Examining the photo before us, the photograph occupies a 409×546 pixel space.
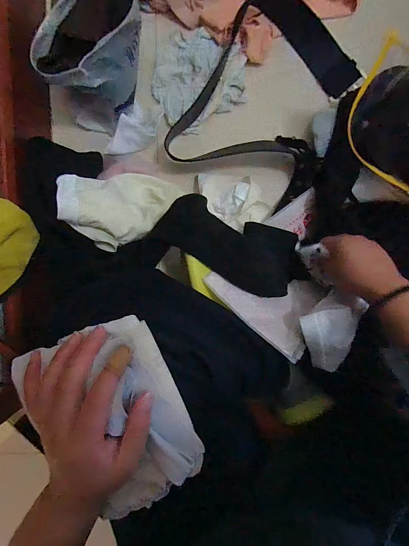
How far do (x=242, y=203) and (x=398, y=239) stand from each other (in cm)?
23.7

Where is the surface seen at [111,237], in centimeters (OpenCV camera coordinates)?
(-13.5, -5.2, 39.2)

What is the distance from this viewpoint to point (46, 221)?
391 millimetres

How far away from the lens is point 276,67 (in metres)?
0.46

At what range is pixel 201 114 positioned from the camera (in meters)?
0.45

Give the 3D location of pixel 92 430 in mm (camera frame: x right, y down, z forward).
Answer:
(-81, 113, 194)

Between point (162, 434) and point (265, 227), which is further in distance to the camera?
point (265, 227)

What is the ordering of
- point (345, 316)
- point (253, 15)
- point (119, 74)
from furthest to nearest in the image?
point (253, 15) → point (119, 74) → point (345, 316)

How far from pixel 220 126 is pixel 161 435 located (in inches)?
17.98

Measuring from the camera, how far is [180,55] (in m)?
0.45

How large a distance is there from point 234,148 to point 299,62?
0.18 m

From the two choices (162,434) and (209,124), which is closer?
(162,434)

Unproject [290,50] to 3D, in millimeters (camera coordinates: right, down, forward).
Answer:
(148, -382, 463)

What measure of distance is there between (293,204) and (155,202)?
22.0cm

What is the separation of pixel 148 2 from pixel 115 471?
25.06 inches

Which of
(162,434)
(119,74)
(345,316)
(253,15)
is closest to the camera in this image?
(162,434)

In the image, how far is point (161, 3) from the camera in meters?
0.44

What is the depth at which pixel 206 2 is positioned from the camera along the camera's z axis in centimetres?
43.4

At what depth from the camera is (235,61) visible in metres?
0.43

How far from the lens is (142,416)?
0.701 feet

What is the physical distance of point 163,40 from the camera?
45.3 cm

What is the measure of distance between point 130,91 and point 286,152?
0.879 ft

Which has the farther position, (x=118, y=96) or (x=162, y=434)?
(x=118, y=96)
